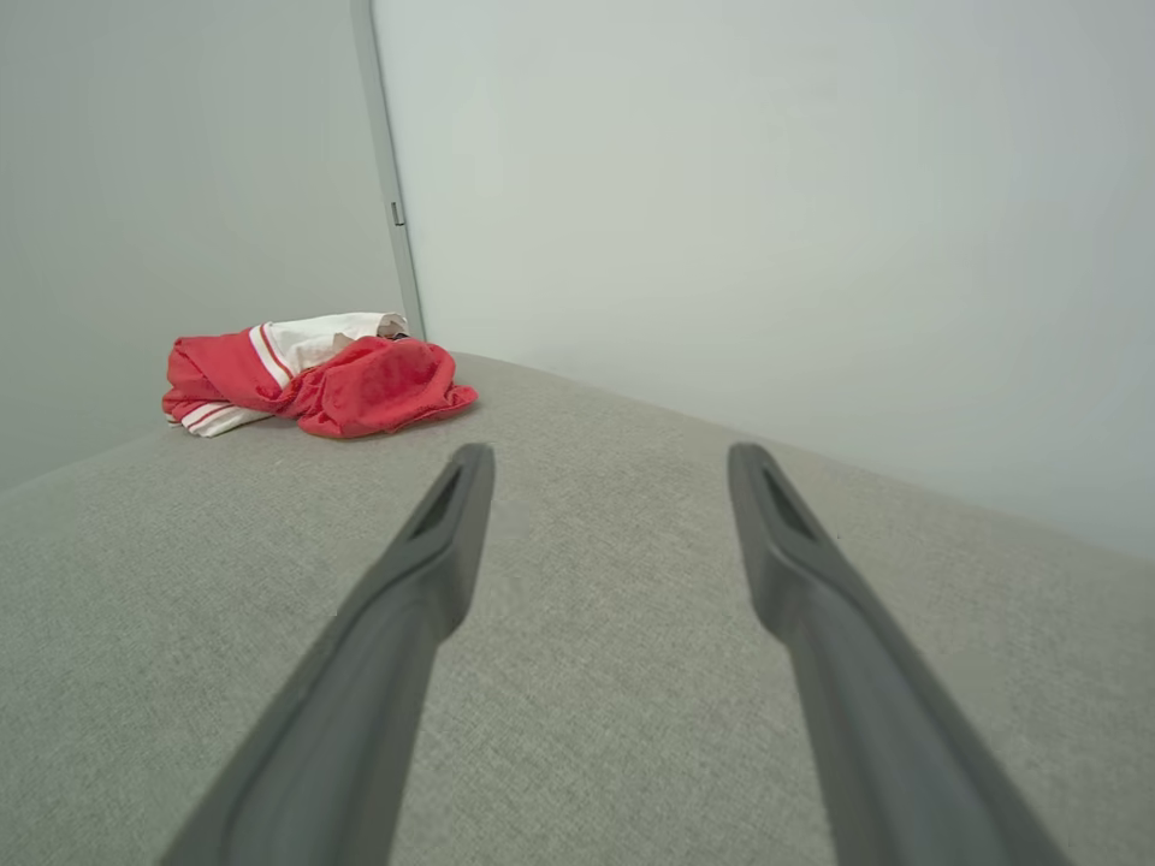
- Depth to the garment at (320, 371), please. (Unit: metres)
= 0.464
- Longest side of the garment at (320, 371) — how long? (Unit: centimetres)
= 24.0
